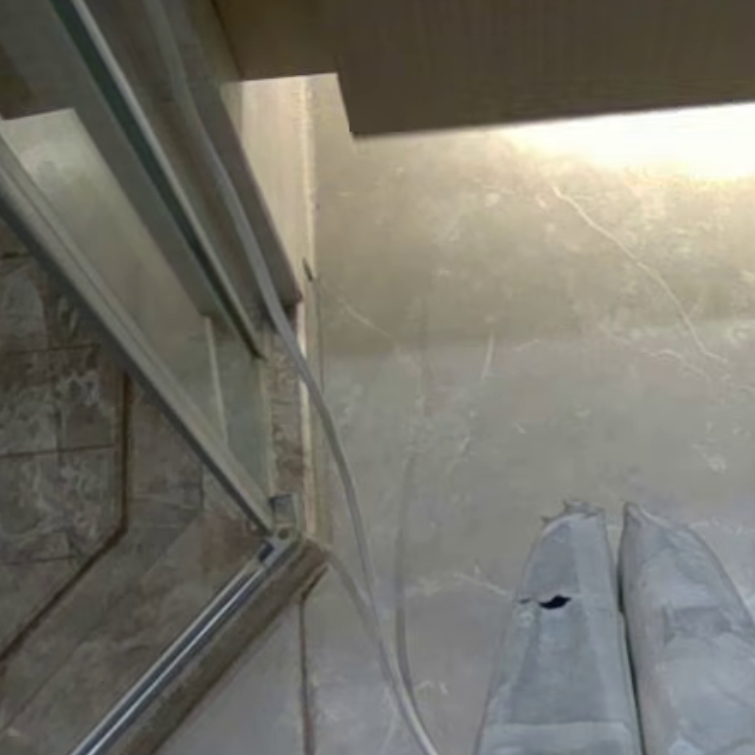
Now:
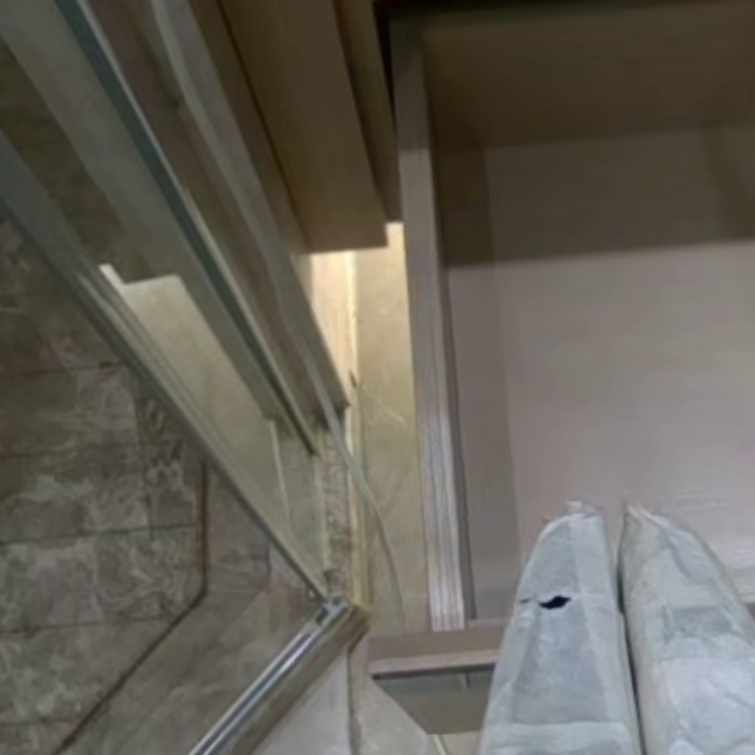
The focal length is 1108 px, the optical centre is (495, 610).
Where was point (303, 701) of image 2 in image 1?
[244, 660]
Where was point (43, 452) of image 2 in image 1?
out of view
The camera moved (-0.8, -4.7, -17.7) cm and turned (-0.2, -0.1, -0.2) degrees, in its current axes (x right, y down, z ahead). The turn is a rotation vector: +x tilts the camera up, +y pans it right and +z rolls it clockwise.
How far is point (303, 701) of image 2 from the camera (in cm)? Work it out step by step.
Match in image 1: (244, 660)
Lens distortion: small
Without the rotation = (244, 660) rotated by (0.2, 0.1, 0.2) degrees = (246, 655)
Disparity in x = 246 - 303 = -57 px
Pixels from centre = 246 - 495 = -249 px
Depth = (focal length · move right - pixels from centre · move ahead) / disparity = (1108 · (-0.8) - (-249) · (-17.7)) / (-57) = (-886.4 - 4407.3) / (-57) = -5293.7 / (-57) = 92.9 cm
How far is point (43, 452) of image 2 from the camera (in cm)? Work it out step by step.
Match in image 1: out of view, so can't triangulate
Estimated depth ≈ 98.7 cm
